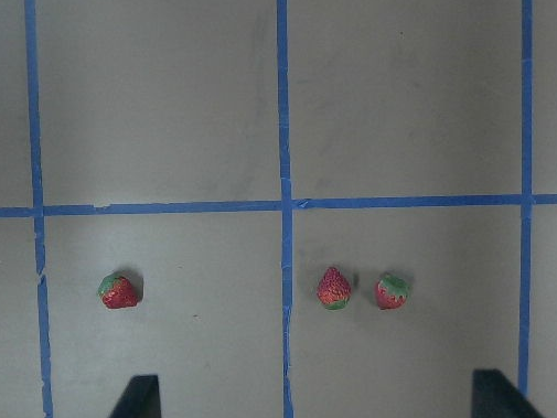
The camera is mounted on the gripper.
### how far away is the spot at 165,135 from the camera in this shot
(Unit: metres)
approx. 0.491 meters

### Quick one: the spot at 114,413 nearer the lens than the spot at 509,212? Write 1 for yes and 0 for no.
1

### How far off is the spot at 265,36 from whoever took this picture in metres?
approx. 0.484 meters

### How much distance lies between the spot at 265,36 and the spot at 30,383, point to point in metres?
approx. 0.413 meters

### Find the depth of the spot at 160,3. (Unit: metres)
approx. 0.480 meters

### Based on this photo, what's the distance between the spot at 71,51 and the spot at 114,413 in metres?
approx. 0.440 meters

